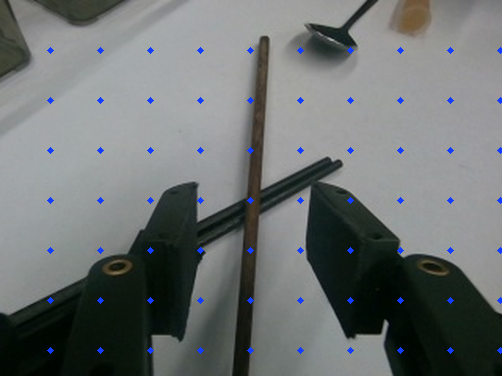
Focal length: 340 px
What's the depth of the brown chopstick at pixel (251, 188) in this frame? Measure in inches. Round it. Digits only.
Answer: 6
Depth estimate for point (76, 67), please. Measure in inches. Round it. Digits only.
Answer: 7
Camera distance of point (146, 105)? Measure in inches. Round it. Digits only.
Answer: 7
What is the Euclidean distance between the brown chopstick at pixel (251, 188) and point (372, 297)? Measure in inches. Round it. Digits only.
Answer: 4
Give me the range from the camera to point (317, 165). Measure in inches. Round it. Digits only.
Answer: 7
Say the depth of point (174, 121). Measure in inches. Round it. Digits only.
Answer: 7
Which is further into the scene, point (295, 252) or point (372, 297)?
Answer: point (295, 252)
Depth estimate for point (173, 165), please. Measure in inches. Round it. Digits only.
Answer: 6
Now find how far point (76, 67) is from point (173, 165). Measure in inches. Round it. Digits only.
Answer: 3
